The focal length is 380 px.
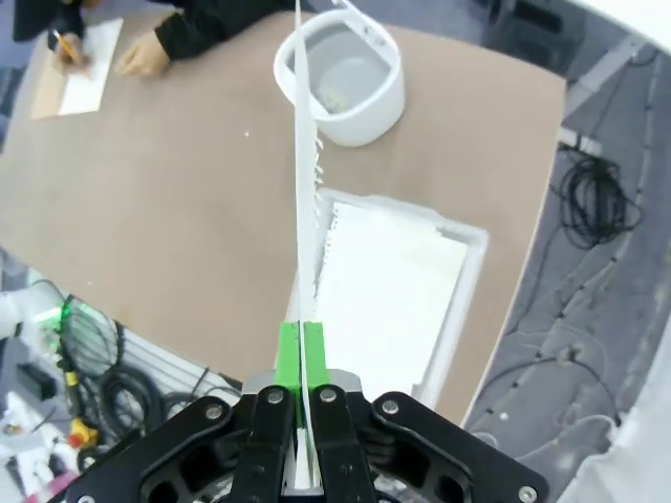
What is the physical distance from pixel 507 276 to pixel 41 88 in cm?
105.5

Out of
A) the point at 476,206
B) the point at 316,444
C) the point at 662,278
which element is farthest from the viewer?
the point at 662,278

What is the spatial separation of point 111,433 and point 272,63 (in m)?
0.947

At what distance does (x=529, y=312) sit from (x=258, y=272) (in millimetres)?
1135

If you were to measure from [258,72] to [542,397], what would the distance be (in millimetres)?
1477

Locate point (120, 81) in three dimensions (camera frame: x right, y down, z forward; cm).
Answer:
(-41.6, -34.7, 59.7)

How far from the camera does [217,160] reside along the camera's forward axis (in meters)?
0.562

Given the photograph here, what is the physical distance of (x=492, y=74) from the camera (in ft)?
1.541

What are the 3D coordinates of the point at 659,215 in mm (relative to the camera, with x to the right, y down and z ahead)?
(1315, -184, 1135)

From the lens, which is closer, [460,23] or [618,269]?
[618,269]

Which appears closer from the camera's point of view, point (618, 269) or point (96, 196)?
point (96, 196)

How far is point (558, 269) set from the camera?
1.264m

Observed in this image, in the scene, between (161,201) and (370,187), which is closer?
(370,187)

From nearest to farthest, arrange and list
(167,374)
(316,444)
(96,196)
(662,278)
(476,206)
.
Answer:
1. (316,444)
2. (476,206)
3. (96,196)
4. (167,374)
5. (662,278)

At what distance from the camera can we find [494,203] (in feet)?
1.589

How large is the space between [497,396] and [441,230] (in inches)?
45.50

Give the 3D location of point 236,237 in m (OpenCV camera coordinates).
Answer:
(-0.150, -0.035, 0.565)

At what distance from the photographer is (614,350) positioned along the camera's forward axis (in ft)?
3.996

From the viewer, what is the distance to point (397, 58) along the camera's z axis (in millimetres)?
367

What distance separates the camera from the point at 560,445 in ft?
4.231

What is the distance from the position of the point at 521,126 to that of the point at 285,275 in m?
0.401

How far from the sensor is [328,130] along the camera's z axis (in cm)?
43.7

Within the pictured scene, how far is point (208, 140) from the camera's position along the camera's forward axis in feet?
1.851
